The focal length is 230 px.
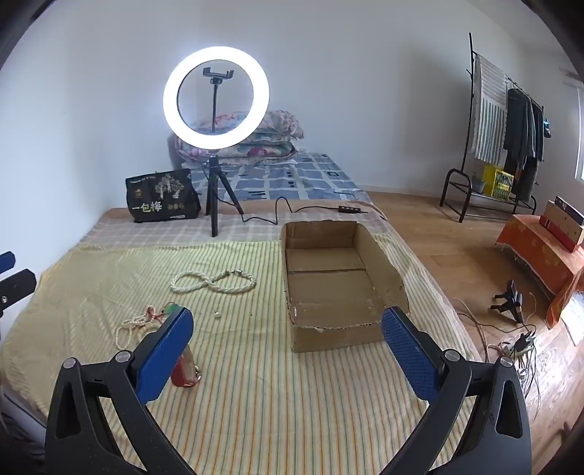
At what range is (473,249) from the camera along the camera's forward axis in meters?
1.09

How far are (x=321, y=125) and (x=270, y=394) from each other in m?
1.75

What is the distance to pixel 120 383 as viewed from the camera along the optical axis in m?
0.05

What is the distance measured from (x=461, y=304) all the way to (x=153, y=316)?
107.1 cm

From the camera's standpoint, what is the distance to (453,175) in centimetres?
156.5

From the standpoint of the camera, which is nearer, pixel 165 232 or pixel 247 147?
pixel 165 232

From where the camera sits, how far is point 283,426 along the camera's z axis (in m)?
0.19

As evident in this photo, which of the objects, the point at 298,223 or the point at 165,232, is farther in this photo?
the point at 165,232

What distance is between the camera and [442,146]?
5.180 feet

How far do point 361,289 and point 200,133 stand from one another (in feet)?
1.62

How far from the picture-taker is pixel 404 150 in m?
1.64

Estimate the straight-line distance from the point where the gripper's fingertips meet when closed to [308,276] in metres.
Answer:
0.28

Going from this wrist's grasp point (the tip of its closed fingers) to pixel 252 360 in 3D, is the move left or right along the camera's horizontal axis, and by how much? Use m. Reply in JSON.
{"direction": "left", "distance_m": 0.048}

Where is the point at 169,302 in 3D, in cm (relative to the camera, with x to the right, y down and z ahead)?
(-20.7, 10.4, 34.5)

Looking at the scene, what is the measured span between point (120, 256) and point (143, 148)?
0.70 m

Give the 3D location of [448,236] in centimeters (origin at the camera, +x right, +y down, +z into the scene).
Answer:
(106.9, -4.5, 121.7)

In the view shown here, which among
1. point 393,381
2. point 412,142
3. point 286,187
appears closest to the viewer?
point 393,381

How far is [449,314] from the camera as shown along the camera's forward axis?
0.32m

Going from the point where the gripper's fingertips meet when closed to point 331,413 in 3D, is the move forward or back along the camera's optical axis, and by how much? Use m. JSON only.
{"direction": "forward", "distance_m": 0.075}

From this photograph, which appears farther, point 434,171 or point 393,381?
point 434,171

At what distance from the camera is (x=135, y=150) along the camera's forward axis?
791 mm

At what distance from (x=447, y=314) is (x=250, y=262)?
398 millimetres

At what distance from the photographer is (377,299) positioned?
1.161 feet

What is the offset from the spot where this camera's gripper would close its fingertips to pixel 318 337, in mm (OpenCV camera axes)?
(36, 78, 126)

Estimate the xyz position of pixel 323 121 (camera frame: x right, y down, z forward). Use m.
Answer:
(0.280, -0.942, 1.545)

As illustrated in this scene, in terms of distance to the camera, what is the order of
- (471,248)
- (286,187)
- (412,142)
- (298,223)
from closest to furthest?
(298,223), (286,187), (471,248), (412,142)

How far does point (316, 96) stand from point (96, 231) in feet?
5.36
